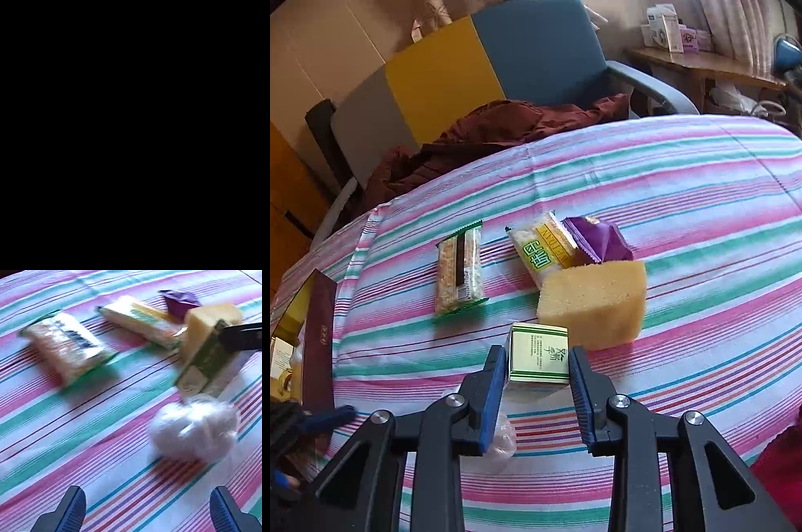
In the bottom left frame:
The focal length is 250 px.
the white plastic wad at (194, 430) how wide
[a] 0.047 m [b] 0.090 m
[a] 0.047 m
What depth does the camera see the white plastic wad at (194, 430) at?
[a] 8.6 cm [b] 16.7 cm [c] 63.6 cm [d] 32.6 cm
[b] 16.7 cm
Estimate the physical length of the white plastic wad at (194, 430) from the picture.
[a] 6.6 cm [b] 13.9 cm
[a] 6.6 cm
